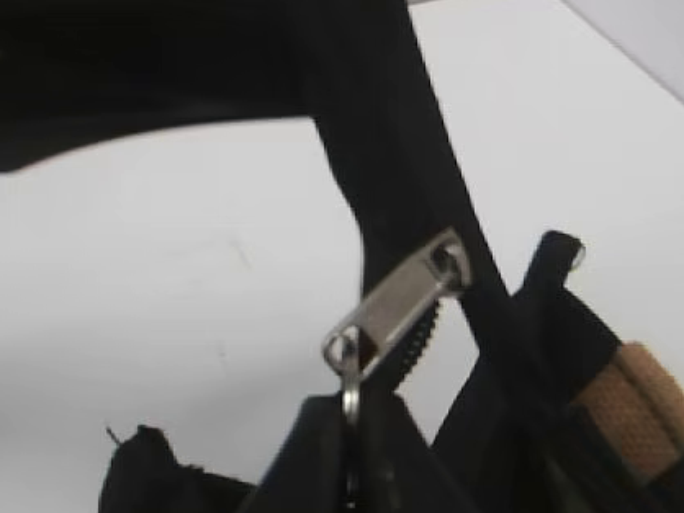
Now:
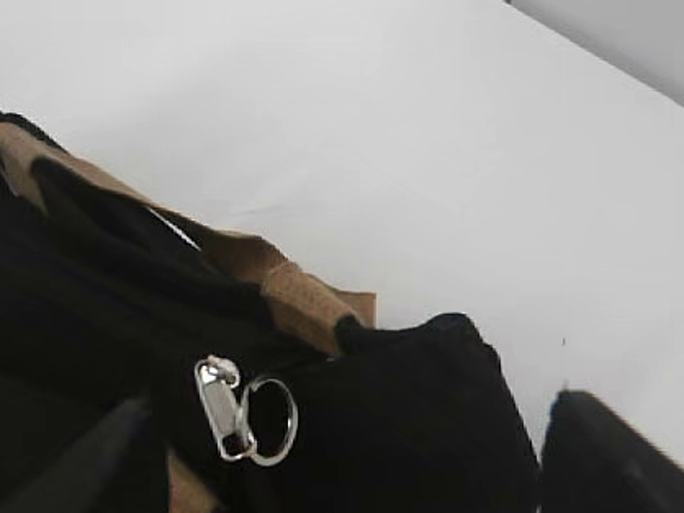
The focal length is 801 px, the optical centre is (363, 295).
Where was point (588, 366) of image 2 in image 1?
out of view
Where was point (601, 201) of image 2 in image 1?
out of view
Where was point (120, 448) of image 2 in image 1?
on the gripper
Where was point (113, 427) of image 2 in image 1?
on the gripper
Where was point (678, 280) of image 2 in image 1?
out of view
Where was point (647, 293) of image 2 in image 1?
out of view
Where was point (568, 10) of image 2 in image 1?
out of view
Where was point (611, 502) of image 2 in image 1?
on the gripper
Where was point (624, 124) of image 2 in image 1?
out of view
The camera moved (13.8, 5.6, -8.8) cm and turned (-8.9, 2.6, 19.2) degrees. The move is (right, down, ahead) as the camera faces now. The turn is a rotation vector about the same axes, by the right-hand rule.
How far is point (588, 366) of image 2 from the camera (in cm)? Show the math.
In image 1: out of view, so can't triangulate
Estimated depth ≈ 38.3 cm
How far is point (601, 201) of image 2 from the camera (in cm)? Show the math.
In image 1: out of view, so can't triangulate
Estimated depth ≈ 43.0 cm
